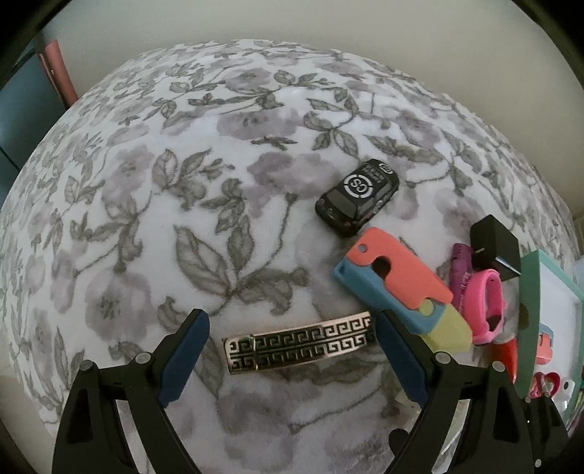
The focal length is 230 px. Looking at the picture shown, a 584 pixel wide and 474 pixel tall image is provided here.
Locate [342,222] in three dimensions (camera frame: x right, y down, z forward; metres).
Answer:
(0.031, -0.017, 0.134)

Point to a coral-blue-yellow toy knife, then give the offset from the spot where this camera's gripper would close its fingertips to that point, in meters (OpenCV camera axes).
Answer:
(402, 292), offset (0.061, -0.012, -0.019)

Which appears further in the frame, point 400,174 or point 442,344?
point 400,174

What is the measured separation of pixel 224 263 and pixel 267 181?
0.067m

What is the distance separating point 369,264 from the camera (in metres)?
0.118

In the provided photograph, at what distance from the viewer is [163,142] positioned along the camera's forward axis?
0.171m

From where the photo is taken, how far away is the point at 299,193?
15.5cm

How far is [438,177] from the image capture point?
0.555ft

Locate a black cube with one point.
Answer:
[494, 248]

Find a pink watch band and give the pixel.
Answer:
(487,306)

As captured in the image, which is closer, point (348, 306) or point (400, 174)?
point (348, 306)

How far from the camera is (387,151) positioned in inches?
6.92

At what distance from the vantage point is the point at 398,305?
0.362 feet

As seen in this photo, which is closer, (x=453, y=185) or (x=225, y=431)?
(x=225, y=431)

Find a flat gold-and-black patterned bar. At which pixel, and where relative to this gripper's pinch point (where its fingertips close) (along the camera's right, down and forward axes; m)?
(299, 344), offset (0.004, 0.013, -0.024)

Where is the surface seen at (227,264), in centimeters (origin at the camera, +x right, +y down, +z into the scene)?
(-3.9, 0.9, 13.4)

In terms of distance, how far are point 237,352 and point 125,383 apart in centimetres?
6.0

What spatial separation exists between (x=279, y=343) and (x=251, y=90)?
0.254 metres

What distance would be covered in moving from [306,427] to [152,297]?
0.411 feet

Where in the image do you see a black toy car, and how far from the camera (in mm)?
(357, 196), 125 mm

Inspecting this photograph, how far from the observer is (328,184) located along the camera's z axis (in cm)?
15.9

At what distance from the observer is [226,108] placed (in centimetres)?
19.3

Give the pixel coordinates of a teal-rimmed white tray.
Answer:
(529, 320)
